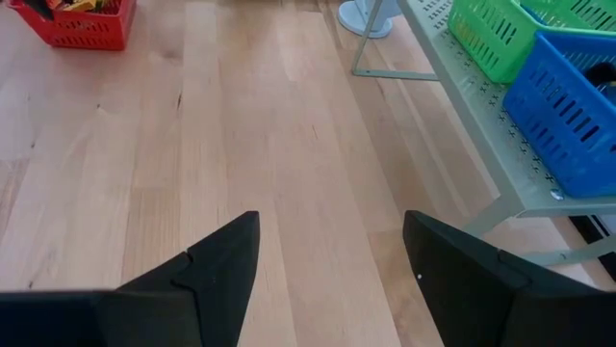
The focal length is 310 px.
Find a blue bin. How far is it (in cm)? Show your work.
Pixel: (561, 111)
Endpoints: (559, 34), (559, 183)
Apparent size = 183 − 34 = 149 px
True size ≈ 10.6 cm
Depth = focal length × true size ÷ apparent size = 310 × 10.6 ÷ 149 = 22.1 cm
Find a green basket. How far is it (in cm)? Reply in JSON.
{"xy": [493, 27], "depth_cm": 25.5}
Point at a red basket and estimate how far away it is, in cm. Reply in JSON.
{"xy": [87, 30], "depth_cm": 38.1}
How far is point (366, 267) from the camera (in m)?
0.315
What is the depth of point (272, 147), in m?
0.376
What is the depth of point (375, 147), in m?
0.410
